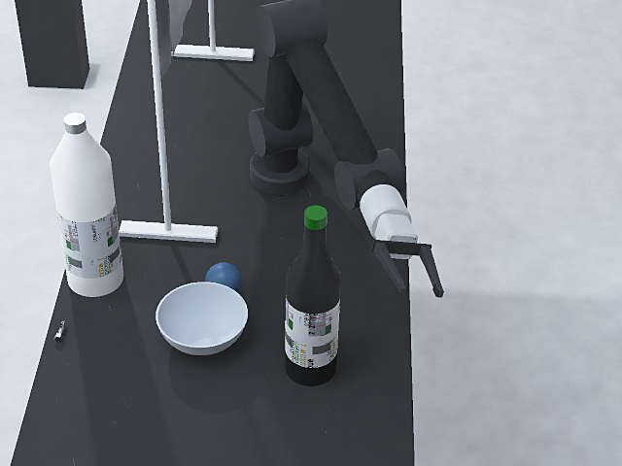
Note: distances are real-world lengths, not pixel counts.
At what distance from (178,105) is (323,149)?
0.978ft

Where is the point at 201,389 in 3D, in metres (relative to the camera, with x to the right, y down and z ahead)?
(-0.158, 0.227, 1.749)

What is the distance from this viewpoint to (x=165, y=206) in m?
1.950

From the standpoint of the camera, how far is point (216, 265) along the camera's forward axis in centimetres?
186.6

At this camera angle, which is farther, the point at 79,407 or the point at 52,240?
the point at 52,240

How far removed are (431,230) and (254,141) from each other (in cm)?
123.8

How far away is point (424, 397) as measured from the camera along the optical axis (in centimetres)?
277.7

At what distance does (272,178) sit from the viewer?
2.057 meters

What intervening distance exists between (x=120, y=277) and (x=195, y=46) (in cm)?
66.9

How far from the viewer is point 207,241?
6.497ft

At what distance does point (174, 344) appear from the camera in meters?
1.754

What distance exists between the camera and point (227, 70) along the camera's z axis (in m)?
2.356

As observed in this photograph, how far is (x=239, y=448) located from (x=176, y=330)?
0.237 m

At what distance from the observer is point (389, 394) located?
1.750 m

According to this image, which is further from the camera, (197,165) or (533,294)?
(533,294)

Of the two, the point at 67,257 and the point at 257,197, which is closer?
the point at 67,257

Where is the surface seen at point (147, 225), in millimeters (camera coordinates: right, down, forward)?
(-270, -12, 1994)
